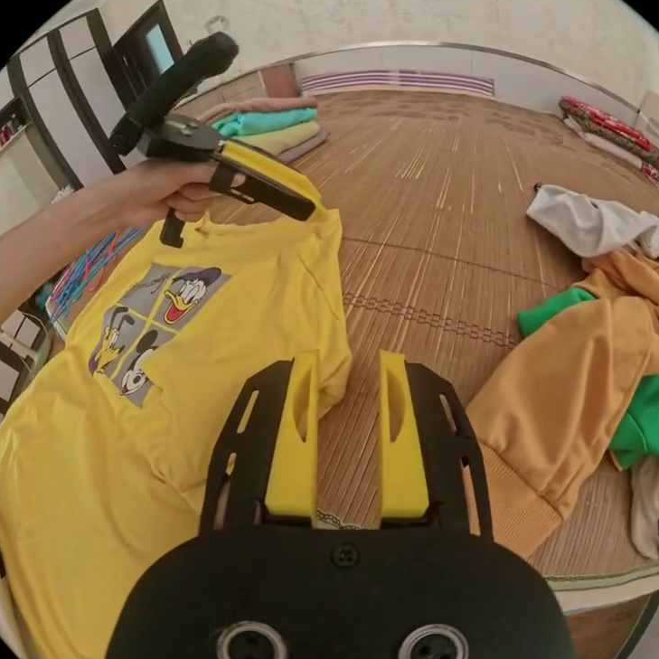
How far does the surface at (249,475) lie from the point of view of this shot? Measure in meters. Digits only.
0.063
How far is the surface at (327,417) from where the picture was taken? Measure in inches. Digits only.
7.8
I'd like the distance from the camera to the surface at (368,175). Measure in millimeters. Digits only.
450
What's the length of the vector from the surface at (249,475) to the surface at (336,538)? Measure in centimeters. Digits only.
3.2
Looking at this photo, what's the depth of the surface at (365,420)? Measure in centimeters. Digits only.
19.1
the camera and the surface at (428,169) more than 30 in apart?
no
